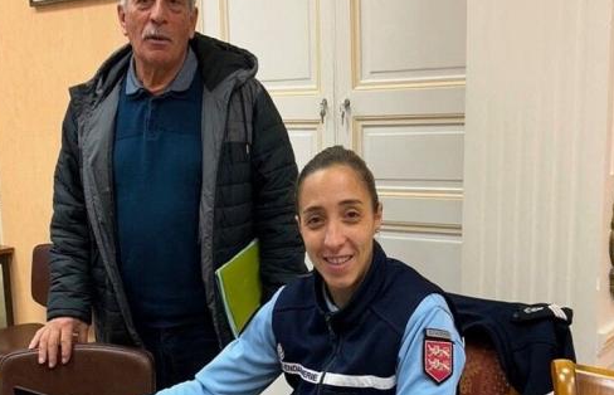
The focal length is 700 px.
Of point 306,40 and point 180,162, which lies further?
point 306,40

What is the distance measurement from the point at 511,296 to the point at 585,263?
189 mm

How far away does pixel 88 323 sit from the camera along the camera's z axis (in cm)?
161

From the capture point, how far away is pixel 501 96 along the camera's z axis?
1.54 metres

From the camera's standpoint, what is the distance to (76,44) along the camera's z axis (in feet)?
9.55

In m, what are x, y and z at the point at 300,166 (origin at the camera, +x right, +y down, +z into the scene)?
(-0.02, -0.11, 2.41)

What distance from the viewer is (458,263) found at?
2.16m

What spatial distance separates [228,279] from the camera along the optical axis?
1.50 meters

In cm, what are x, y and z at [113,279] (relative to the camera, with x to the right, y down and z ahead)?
(-43, 18, 154)

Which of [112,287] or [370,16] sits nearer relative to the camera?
[112,287]

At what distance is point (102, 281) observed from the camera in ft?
5.26

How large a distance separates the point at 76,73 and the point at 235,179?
5.62ft

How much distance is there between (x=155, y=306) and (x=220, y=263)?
184 millimetres

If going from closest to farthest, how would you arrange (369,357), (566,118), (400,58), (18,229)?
(369,357), (566,118), (400,58), (18,229)

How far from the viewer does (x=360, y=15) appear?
87.3 inches

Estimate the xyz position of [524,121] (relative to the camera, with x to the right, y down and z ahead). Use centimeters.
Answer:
(47, -17, 152)

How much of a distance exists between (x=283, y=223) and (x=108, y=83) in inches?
20.6

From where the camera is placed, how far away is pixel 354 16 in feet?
7.29

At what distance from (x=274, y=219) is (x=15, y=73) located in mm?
2104

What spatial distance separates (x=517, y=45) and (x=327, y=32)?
0.90 meters

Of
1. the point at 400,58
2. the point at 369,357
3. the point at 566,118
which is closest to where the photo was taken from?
the point at 369,357

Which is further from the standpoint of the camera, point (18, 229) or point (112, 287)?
point (18, 229)

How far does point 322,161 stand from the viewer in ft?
3.72
